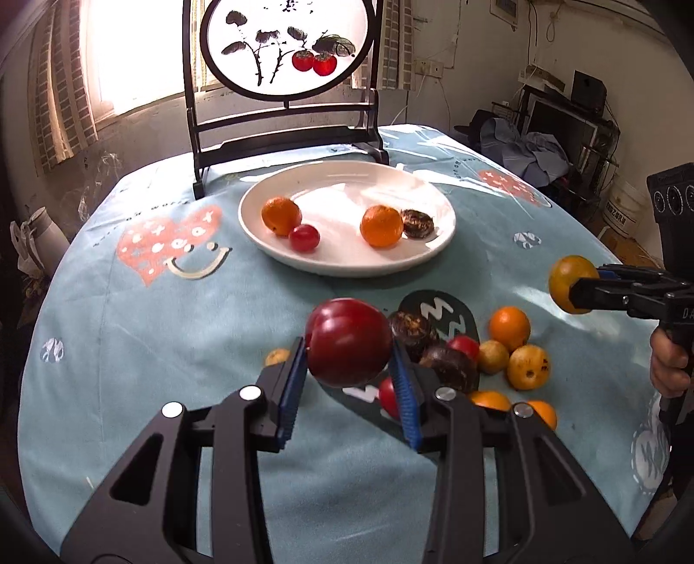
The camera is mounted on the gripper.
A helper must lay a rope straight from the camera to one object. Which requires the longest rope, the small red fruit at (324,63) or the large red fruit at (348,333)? the small red fruit
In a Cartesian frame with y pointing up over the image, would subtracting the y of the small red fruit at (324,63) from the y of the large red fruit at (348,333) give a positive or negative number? negative
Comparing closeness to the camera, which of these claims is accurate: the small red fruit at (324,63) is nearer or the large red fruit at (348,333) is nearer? the large red fruit is nearer
